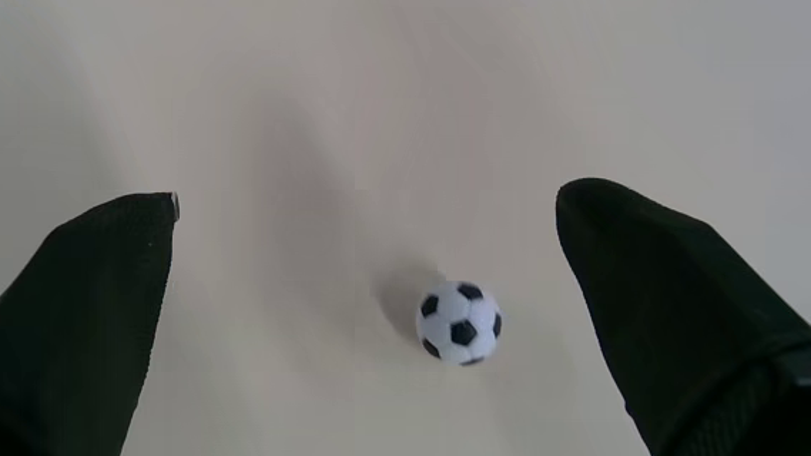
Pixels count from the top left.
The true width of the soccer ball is 2 cm.
